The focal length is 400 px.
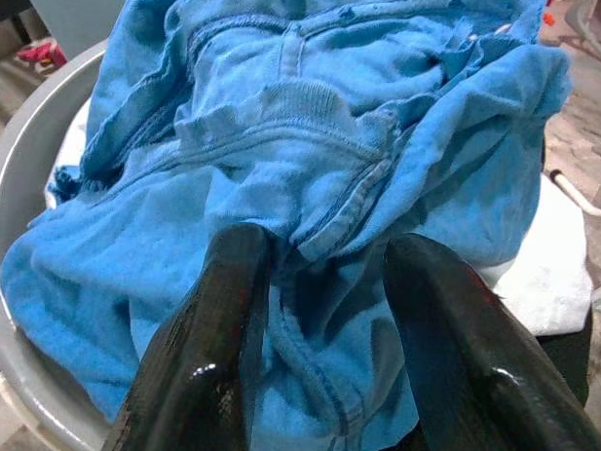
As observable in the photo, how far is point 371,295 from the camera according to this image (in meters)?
0.12

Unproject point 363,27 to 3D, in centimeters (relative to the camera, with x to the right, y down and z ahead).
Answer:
(2.6, -8.1, 16.0)

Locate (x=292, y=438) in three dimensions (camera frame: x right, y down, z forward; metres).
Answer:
(-0.002, 0.056, 0.105)

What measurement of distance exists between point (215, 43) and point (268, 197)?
0.267 ft

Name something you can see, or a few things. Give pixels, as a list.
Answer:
- grey basin [19,183]

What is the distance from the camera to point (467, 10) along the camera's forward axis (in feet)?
0.58

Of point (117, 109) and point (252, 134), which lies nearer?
point (252, 134)

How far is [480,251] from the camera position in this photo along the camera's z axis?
6.32 inches

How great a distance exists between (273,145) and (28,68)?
1.19m

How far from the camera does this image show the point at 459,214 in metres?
0.15

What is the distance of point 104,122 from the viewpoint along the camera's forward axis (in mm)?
172

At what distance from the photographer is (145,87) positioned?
16.5 cm

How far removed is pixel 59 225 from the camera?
0.15 metres

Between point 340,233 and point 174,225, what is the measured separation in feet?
0.19

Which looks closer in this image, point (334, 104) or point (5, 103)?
point (334, 104)

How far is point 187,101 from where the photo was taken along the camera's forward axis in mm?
163

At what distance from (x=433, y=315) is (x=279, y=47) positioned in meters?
0.11

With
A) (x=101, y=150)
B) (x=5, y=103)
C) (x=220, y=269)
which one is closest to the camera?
(x=220, y=269)
